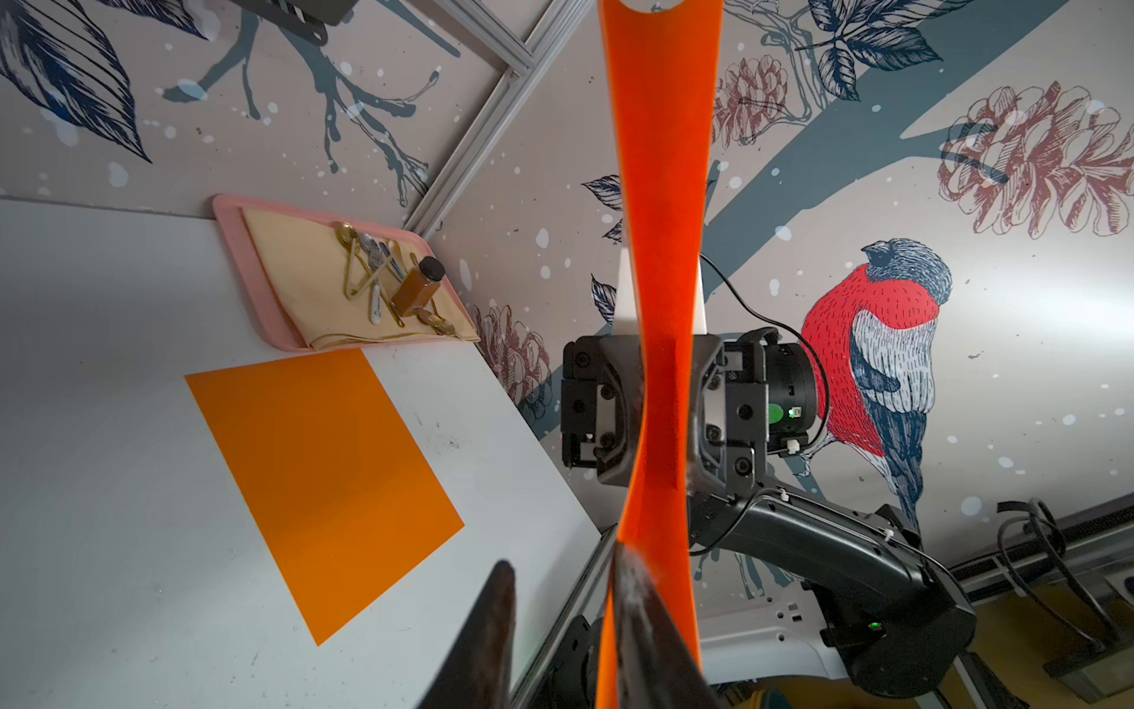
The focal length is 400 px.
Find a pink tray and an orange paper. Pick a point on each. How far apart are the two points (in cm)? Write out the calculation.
Pink tray: at (277, 328), depth ≈ 52.1 cm
Orange paper: at (340, 488), depth ≈ 46.6 cm
Offset in the image plane ≈ 21.0 cm
Depth offset = 52.1 - 46.6 = 5.5 cm
Total distance = √(offset in the image plane² + depth offset²) = √(21.0² + 5.5²) = 21.7 cm
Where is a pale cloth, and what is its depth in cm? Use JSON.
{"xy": [301, 252], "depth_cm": 61.7}
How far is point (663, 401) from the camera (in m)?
0.107
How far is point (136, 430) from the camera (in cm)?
36.8
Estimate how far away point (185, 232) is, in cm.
51.4
